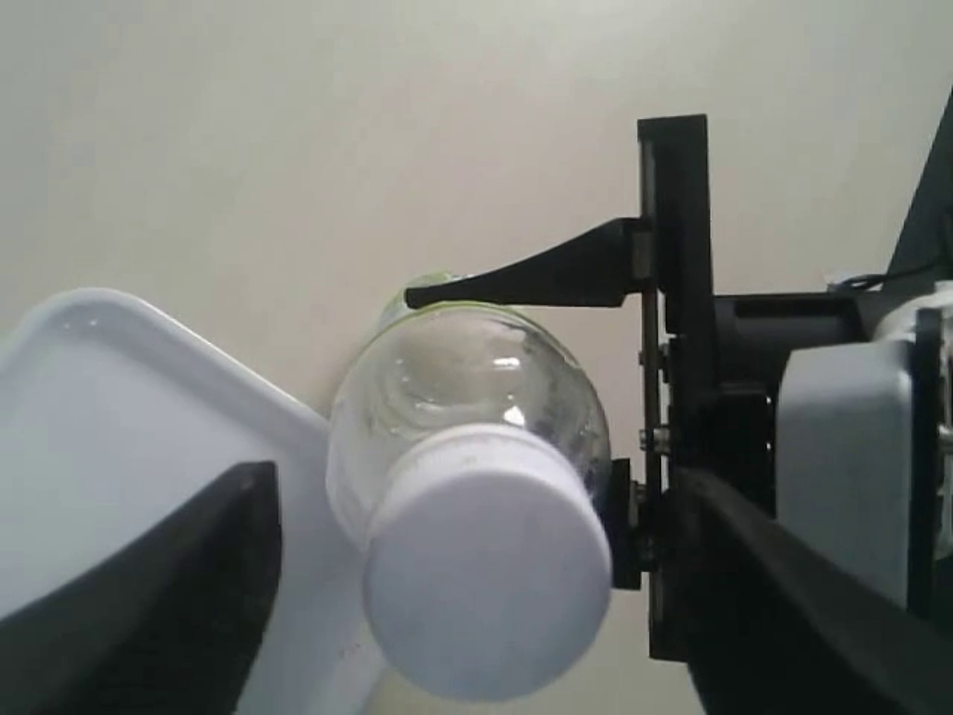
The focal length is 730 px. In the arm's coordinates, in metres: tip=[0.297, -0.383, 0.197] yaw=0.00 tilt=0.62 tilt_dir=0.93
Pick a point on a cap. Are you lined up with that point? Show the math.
Cap: at (489, 563)
Where the gripper would land if lowered straight down: (483, 519)
Offset right in the image ≈ -0.006 m
Offset up in the image ≈ -0.004 m
Image right, in the arm's axes = (cos(yaw), sin(yaw)) = (cos(0.00), sin(0.00)) = (1.000, 0.000)
Image up, in the arm's axes = (-sin(yaw), cos(yaw)) = (0.000, 1.000)
Move = offset right × image right + offset up × image up = -0.006 × (1.000, 0.000) + (-0.004) × (0.000, 1.000) = (-0.006, -0.004) m
New position = tip + move = (0.297, -0.383) + (-0.006, -0.004) = (0.291, -0.387) m
Length of the move = √((-0.006)² + (-0.004)²) = 0.007 m
Lined up (within 0.02 m)? 0.007 < 0.02, so yes
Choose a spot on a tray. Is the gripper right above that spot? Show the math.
Tray: at (106, 404)
Where the gripper would land if lowered straight down: (483, 519)
Offset right in the image ≈ -0.068 m
Offset up in the image ≈ 0.020 m
Image right, in the arm's axes = (cos(yaw), sin(yaw)) = (cos(0.00), sin(0.00)) = (1.000, 0.000)
Image up, in the arm's axes = (-sin(yaw), cos(yaw)) = (0.000, 1.000)
Move = offset right × image right + offset up × image up = -0.068 × (1.000, 0.000) + 0.020 × (0.000, 1.000) = (-0.068, 0.020) m
New position = tip + move = (0.297, -0.383) + (-0.068, 0.020) = (0.229, -0.363) m
Length of the move = √((-0.068)² + 0.020²) = 0.071 m
Lined up (within 0.02 m)? 0.071 ≥ 0.02, so no
